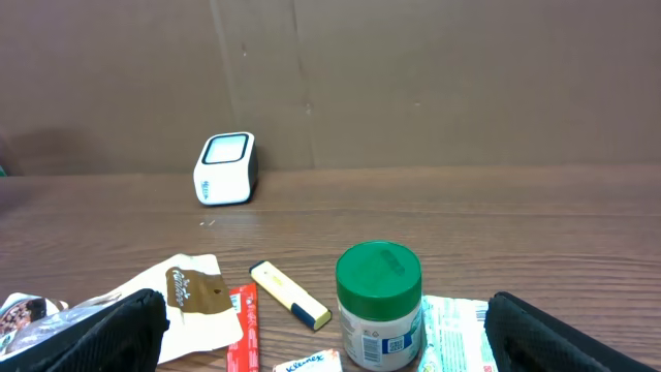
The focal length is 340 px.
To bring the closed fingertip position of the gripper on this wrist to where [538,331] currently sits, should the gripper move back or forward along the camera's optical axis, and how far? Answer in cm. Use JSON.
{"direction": "back", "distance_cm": 2.3}

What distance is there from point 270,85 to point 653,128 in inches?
24.44

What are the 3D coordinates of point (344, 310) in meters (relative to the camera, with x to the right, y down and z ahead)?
(0.013, 0.094, 0.249)

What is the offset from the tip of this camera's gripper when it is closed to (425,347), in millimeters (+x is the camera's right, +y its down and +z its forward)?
(78, 96, 172)

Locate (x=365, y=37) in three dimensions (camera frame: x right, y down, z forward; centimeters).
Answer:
(6.1, -23.7, 53.9)

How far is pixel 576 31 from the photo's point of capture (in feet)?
1.572

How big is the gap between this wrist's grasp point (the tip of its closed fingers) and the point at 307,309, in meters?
0.232

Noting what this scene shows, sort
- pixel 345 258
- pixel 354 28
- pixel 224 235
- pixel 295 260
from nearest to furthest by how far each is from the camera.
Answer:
pixel 345 258 → pixel 295 260 → pixel 224 235 → pixel 354 28

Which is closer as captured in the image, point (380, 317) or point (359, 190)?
point (380, 317)

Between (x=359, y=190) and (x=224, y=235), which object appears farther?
(x=359, y=190)

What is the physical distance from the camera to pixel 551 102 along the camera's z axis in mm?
526

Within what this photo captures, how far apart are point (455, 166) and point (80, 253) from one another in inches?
23.77

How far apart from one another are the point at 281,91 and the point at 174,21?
224mm

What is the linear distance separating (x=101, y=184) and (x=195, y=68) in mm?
328

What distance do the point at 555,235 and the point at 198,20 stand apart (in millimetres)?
631

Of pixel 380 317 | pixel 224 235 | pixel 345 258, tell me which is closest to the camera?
pixel 380 317

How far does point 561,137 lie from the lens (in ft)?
1.790

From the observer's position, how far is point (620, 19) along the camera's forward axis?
464mm

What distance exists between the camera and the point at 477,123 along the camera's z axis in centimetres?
56.2

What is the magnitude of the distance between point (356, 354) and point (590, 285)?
242 mm

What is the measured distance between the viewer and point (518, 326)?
0.258 ft

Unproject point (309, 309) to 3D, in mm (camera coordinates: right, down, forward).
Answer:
(-17, 116, 311)

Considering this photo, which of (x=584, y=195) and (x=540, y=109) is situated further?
(x=540, y=109)

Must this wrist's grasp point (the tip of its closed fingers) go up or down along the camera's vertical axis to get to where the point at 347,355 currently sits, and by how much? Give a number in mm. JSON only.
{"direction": "down", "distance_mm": 110}

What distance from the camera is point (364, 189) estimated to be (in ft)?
1.813

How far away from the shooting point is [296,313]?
318 mm

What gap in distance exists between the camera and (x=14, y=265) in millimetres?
459
